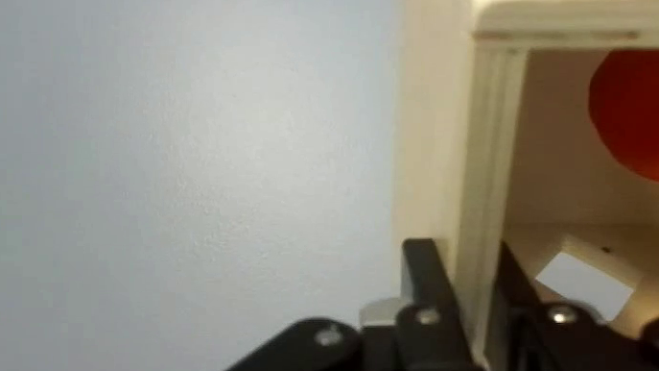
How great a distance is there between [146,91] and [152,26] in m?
0.055

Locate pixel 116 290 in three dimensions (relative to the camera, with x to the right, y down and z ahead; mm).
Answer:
(-144, 71, 474)

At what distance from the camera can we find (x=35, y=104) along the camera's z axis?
1.723ft

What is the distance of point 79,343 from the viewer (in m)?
0.467

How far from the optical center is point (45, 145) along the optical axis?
1.684 feet

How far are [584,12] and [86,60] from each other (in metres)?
0.490

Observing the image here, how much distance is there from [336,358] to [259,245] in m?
0.368

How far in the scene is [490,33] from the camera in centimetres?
11.2

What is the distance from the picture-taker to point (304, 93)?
1.668ft

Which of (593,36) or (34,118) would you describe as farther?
(34,118)

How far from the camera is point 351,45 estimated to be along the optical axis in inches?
20.34

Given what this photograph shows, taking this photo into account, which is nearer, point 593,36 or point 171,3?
point 593,36

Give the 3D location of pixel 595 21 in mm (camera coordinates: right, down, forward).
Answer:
(41, -25, 109)

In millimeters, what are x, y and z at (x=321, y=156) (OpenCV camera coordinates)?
(-5, -20, 493)

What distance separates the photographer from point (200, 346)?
0.463 metres

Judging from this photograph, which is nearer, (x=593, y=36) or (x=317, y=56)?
(x=593, y=36)

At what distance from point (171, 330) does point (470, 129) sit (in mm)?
383

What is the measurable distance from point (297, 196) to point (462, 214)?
0.358 metres

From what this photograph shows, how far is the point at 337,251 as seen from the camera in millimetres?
473

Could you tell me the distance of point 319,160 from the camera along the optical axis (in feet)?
1.615

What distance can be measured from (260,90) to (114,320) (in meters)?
0.190
